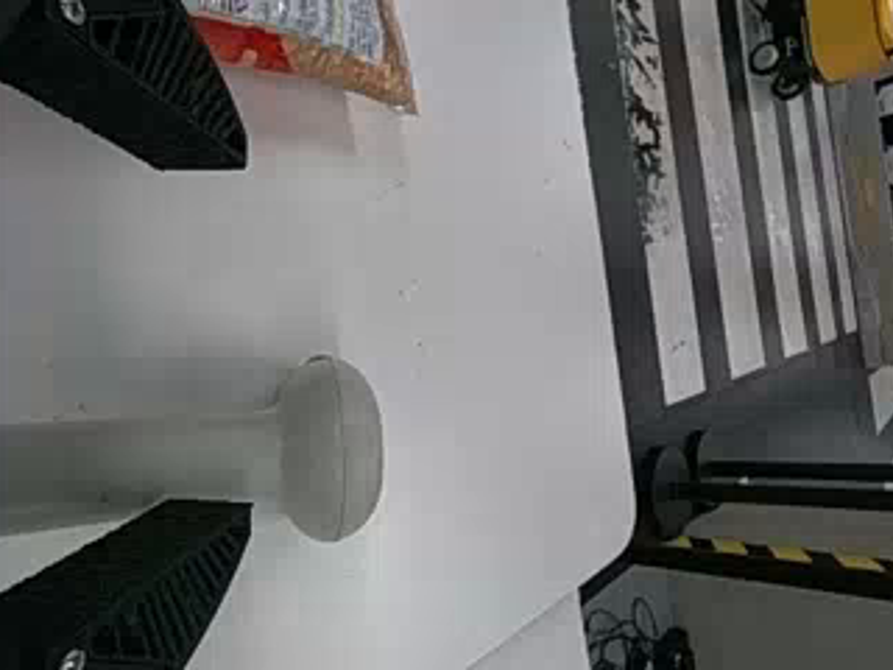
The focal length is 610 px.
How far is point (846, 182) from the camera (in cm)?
559.4
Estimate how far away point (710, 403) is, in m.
2.622
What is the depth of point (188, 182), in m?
0.245
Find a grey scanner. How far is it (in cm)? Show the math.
Location: (333, 448)
Edges: (328, 355), (333, 539)
Size in pixels = √((333 − 328)² + (539 − 355)²) = 184 px
Real size ≈ 6.3 cm
Depth = focal length × real size / size in pixels = 610 × 6.3 / 184 = 20.9 cm
